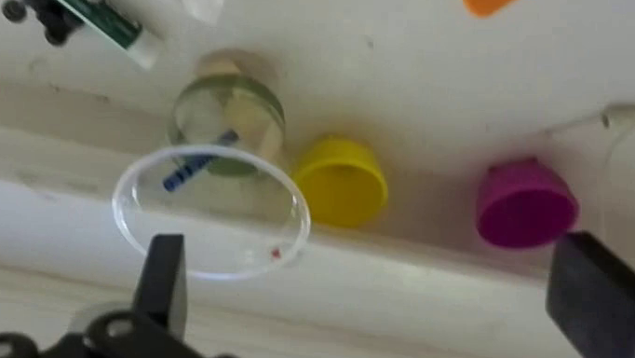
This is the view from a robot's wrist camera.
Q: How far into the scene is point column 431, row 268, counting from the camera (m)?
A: Approximately 0.408 m
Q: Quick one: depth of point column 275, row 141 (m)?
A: Approximately 0.366 m
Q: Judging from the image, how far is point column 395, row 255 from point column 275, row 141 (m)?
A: Approximately 0.102 m
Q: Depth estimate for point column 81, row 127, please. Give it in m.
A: Approximately 0.404 m
